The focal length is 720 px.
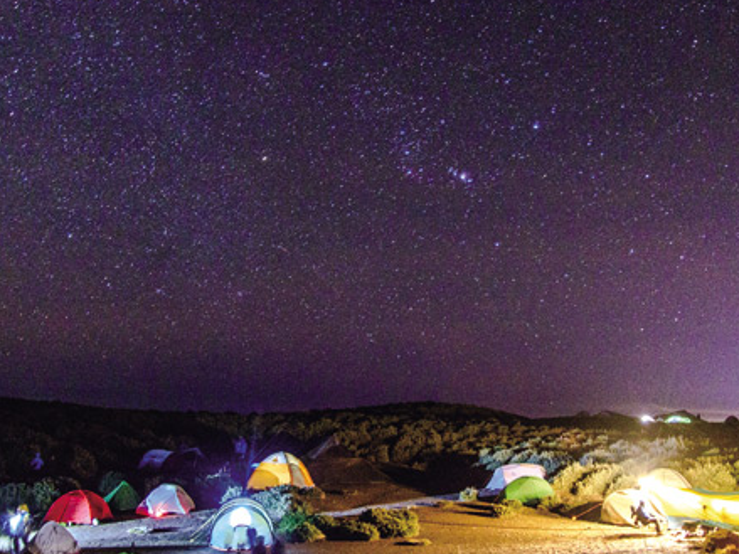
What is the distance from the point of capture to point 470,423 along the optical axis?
52108mm

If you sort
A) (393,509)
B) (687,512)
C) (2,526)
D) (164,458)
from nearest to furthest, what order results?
(2,526) → (687,512) → (393,509) → (164,458)

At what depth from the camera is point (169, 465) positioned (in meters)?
28.7

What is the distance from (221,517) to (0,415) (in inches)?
1199

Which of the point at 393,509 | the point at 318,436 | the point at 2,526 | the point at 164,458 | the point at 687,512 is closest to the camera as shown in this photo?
the point at 2,526

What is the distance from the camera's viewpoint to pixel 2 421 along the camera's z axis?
1460 inches

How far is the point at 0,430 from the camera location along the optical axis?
3393 centimetres

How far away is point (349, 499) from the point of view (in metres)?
22.5

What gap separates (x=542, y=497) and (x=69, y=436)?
980 inches

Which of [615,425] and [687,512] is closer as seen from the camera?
[687,512]

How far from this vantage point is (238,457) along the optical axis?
34.9 meters

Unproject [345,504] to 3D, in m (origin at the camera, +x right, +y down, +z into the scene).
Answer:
(-0.70, 6.94, 21.65)

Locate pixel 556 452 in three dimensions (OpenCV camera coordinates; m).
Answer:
(7.63, 7.18, 28.89)

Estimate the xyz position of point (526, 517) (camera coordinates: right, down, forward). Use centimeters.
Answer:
(412, 635, 1858)

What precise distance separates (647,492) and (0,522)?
13.9 m

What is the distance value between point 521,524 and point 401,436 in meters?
24.7

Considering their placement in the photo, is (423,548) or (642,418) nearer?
(423,548)

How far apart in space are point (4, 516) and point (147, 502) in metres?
5.68

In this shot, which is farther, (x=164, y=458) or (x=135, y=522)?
(x=164, y=458)

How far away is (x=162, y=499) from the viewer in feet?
65.4

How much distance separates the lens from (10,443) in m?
31.6

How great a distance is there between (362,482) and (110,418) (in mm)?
27194

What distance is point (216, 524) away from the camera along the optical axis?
14.8 metres
